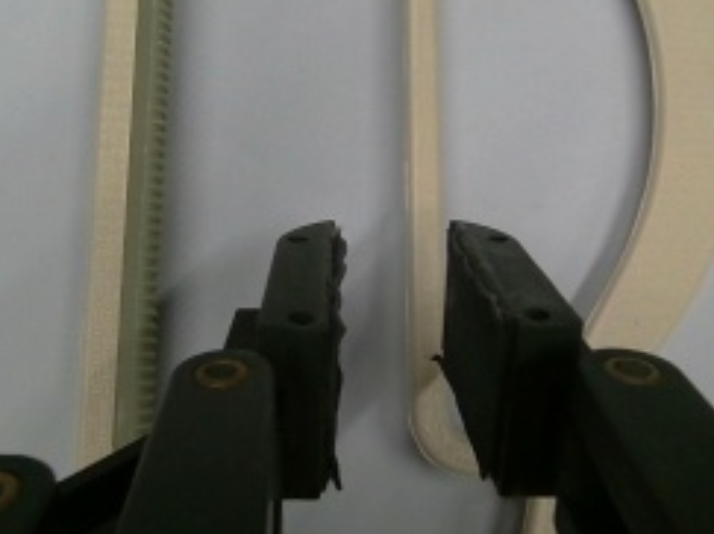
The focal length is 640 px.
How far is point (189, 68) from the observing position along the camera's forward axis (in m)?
0.12

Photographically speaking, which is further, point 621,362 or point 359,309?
point 359,309

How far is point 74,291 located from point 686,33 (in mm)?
134

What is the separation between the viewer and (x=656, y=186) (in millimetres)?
131

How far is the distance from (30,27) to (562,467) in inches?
4.79

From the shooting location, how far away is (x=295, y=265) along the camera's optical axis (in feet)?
0.29

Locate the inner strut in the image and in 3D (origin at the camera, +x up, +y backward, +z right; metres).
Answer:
(421,192), at (0.015, -0.126, 0.013)

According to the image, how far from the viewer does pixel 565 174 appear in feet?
0.43

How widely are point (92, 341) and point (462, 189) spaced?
0.07m

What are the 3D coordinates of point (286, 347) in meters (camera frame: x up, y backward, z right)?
(-0.010, -0.075, -0.008)

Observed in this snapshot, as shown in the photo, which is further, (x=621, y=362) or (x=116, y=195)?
(x=116, y=195)

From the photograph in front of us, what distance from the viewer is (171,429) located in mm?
62

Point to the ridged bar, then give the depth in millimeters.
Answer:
(130, 148), 119 millimeters

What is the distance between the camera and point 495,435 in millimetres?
76

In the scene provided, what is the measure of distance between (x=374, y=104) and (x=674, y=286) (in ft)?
0.23

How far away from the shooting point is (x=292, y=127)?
0.412ft

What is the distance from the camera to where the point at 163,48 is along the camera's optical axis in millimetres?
124

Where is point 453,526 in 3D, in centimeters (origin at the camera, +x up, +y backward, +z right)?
(-4.9, -11.8, 1.8)
